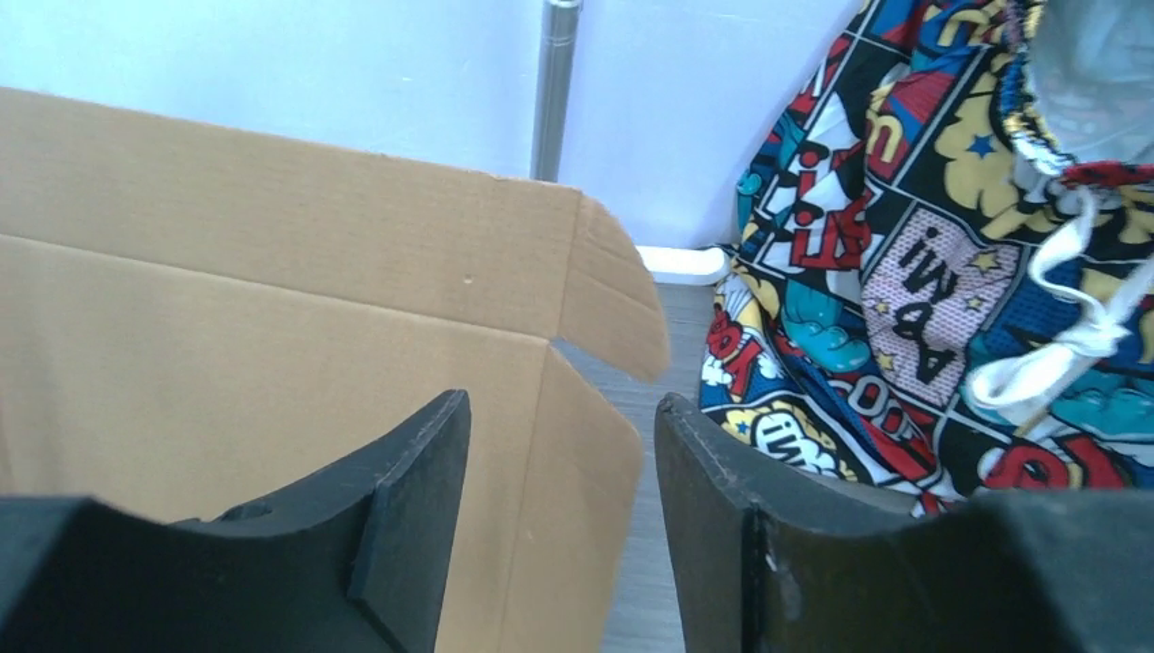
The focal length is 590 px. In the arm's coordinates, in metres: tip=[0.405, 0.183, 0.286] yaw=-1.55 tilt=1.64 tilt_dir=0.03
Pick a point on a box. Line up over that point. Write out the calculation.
Box: pixel (261, 285)
Where the gripper would land: (537, 602)
Gap right in the image ~ -0.116 m
Gap up in the image ~ 0.085 m
Image right, in the arm's axes = (cos(yaw), sin(yaw)) = (cos(-1.55), sin(-1.55)) = (0.021, -1.000)
Image up, in the arm's axes = (-sin(yaw), cos(yaw)) = (1.000, 0.021)
Move = gap right * image right + gap up * image up = -0.116 * (0.021, -1.000) + 0.085 * (1.000, 0.021) = (0.083, 0.118) m
Target = tip + move = (0.405, 0.183) + (0.083, 0.118) = (0.488, 0.301) m
Length of the move = sqrt(0.083**2 + 0.118**2) = 0.144 m
Already lined up (within 0.02 m)? 0.144 >= 0.02, so no
